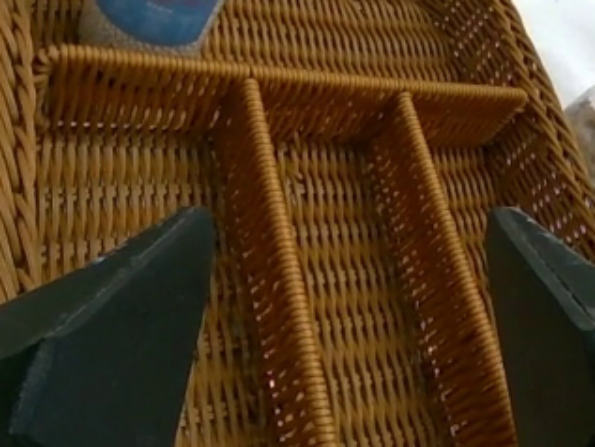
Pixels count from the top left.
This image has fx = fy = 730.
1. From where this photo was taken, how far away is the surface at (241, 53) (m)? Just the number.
0.405
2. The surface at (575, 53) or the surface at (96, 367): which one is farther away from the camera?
surface at (575, 53)
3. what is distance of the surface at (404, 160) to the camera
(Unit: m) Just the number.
0.366
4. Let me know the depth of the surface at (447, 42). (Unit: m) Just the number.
0.468
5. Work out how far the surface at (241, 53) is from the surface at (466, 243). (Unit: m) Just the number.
0.163
